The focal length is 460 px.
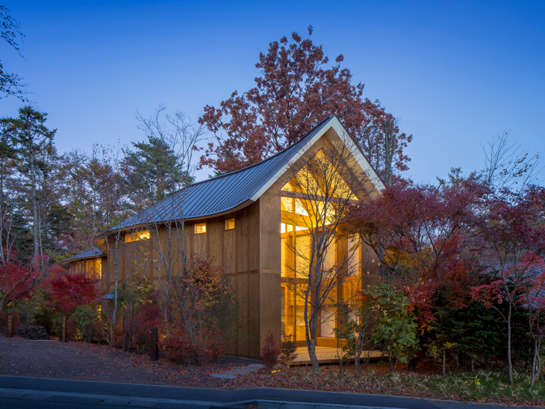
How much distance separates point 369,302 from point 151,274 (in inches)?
335

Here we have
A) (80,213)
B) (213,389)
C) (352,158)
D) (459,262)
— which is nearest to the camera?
(213,389)

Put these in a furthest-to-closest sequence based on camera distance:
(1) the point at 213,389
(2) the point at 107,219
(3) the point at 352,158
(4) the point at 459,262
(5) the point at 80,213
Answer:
1. (5) the point at 80,213
2. (2) the point at 107,219
3. (3) the point at 352,158
4. (4) the point at 459,262
5. (1) the point at 213,389

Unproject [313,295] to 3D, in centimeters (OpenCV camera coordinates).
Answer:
(106, 236, 1185)

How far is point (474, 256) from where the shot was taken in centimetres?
1213

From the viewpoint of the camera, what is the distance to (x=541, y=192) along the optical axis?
10.3m

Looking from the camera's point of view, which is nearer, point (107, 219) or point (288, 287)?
point (288, 287)

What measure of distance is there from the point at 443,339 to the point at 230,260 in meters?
6.54

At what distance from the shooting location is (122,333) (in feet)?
52.6

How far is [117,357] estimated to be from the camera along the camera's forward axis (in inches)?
535

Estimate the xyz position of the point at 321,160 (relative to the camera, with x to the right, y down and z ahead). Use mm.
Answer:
(1427, -1296, 13443)

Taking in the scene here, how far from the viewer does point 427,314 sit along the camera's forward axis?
1197 cm

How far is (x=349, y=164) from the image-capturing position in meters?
14.6

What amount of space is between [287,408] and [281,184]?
7058mm

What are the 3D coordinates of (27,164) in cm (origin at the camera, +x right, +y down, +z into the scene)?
(-1633, -268, 3005)

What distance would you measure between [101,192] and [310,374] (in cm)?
1585

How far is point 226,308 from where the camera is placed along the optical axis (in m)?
12.9

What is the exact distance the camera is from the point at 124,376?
10.4 m

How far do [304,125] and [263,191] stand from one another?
42.4ft

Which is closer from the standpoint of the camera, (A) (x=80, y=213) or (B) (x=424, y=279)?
(B) (x=424, y=279)

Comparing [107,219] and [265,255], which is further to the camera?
[107,219]

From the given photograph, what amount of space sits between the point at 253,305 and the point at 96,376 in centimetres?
461

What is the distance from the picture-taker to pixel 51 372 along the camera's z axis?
10664mm
